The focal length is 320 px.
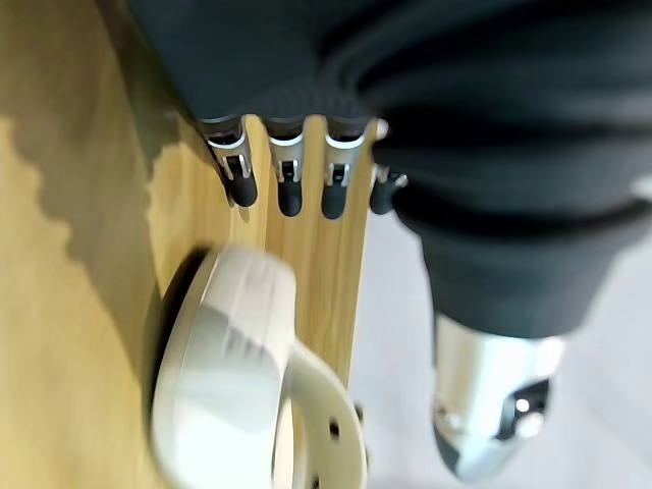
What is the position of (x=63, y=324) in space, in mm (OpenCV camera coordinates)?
(-64, 14, 75)

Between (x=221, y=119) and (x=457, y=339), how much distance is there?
0.07 m

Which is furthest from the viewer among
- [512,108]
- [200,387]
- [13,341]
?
[200,387]

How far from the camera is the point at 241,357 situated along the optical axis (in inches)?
4.07

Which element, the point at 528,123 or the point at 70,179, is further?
the point at 70,179

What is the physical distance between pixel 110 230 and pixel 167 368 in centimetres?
4.6

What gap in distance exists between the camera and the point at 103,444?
9.5cm

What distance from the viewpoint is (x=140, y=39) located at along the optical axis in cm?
8.3

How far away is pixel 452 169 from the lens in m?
0.05

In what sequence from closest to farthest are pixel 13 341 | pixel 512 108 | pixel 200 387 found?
pixel 512 108 → pixel 13 341 → pixel 200 387

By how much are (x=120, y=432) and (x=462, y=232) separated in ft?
0.39

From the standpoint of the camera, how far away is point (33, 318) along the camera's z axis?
67mm

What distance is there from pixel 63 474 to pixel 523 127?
0.13m

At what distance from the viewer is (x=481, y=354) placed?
6.9 centimetres

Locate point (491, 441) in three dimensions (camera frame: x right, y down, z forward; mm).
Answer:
(41, 46, 82)

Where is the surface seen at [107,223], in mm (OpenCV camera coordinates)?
(-60, -11, 83)

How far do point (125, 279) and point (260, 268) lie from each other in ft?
0.15

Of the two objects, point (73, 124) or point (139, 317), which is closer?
point (73, 124)

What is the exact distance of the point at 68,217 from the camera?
7.2 centimetres

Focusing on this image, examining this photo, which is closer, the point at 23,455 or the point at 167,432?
the point at 23,455

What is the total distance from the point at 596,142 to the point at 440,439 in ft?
0.27

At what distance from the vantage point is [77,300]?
0.257ft

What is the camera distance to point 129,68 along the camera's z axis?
0.08m
